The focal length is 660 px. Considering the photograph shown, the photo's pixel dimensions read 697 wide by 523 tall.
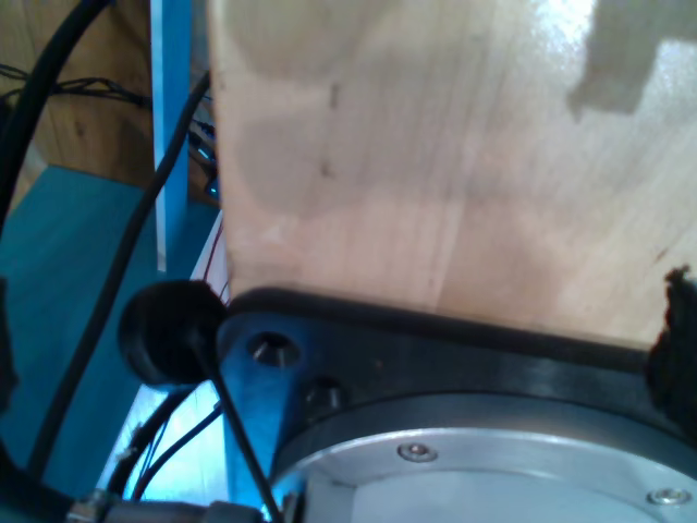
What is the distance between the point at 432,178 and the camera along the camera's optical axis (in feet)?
0.37

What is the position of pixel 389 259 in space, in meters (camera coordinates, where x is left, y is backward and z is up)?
(-0.008, -0.128, 0.001)

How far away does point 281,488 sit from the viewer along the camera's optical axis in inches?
6.47

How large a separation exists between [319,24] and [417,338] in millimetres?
65

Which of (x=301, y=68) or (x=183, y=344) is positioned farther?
(x=183, y=344)

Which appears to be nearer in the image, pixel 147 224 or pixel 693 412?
pixel 693 412

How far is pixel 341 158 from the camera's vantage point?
113 mm

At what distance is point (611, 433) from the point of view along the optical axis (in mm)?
137

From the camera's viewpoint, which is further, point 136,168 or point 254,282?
point 136,168

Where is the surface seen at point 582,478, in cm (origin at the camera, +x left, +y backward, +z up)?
(-5.0, -14.3, -4.6)

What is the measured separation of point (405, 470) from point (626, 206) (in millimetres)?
77

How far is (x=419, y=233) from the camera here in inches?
4.83

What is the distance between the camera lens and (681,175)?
106mm

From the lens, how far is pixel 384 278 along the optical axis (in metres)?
0.13

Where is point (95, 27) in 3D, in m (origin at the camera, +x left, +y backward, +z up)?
(0.378, -1.008, 0.358)

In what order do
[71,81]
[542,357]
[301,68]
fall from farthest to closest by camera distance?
1. [71,81]
2. [542,357]
3. [301,68]

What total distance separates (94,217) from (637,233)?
3.922 feet

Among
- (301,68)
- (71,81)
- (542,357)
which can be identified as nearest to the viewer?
(301,68)

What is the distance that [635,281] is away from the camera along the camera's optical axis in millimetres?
123

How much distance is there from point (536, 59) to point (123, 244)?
1.12m

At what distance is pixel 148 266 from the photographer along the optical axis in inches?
46.11

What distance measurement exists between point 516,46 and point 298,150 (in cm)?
3.9

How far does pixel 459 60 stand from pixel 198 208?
46.74 inches
